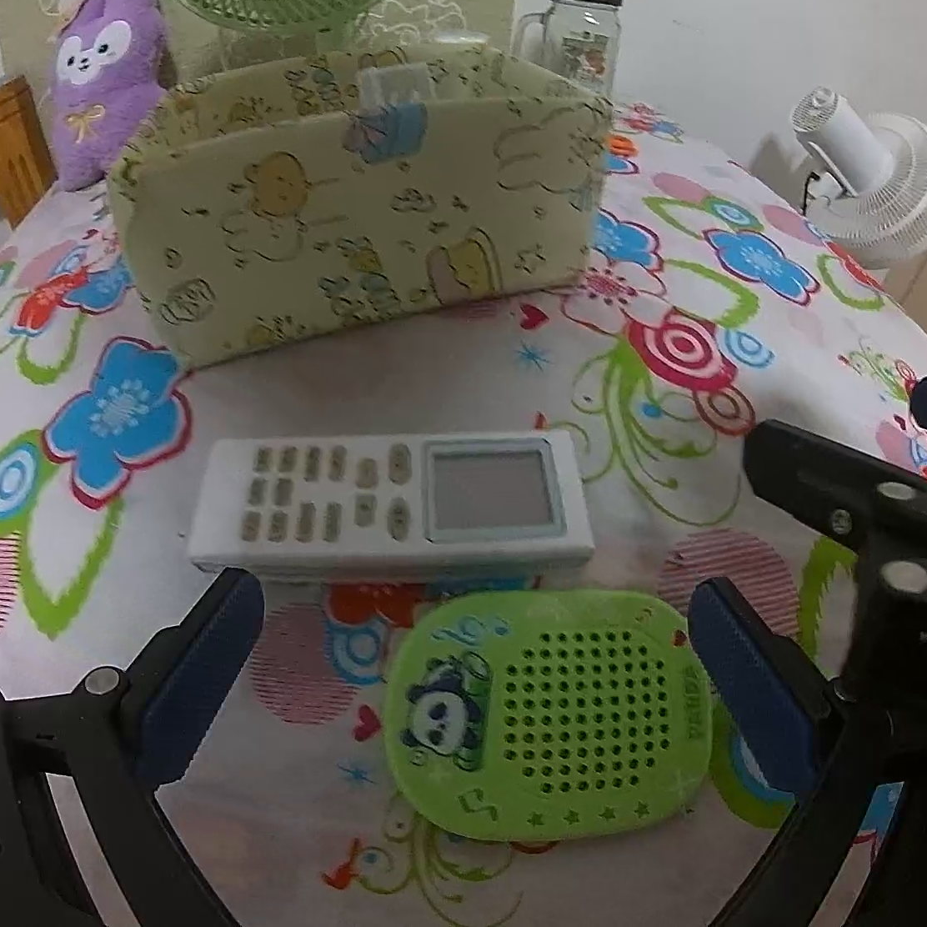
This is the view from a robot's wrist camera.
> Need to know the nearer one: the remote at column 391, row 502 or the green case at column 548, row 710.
the green case
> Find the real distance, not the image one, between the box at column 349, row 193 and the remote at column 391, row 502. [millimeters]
around 109 mm
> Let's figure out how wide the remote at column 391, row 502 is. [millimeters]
around 46 mm
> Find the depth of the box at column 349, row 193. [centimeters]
around 16.7 cm
